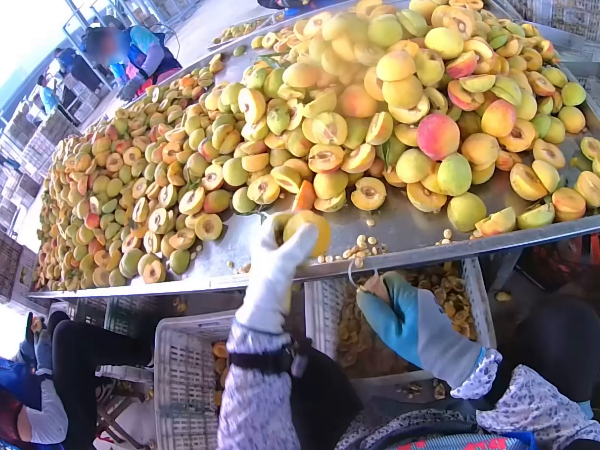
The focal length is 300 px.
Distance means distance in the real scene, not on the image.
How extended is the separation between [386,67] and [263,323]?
0.399m

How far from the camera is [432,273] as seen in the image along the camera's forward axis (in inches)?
27.38

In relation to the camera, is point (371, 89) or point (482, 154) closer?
point (482, 154)

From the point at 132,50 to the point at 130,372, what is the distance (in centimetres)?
168.9

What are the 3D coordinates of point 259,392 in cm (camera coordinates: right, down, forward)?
(-5.6, 19.4, 31.8)

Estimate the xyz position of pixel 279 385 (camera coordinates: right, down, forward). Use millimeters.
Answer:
(-33, 196, 339)

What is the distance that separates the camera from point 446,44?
385 millimetres

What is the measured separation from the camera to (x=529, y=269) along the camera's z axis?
0.614 metres

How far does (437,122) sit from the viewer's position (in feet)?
1.269

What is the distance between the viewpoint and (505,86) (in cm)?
35.6

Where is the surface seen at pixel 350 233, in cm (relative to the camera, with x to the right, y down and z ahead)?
(8.4, 1.5, 50.6)

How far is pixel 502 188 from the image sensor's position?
16.65 inches

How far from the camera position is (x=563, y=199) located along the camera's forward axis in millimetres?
315

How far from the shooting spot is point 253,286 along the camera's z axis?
0.365m

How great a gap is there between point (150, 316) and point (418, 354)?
1160 millimetres

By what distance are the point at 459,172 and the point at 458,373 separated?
0.285 m

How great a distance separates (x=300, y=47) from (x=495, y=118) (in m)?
0.403

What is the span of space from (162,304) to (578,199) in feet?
4.720

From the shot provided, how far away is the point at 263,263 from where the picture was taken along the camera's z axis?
0.366m
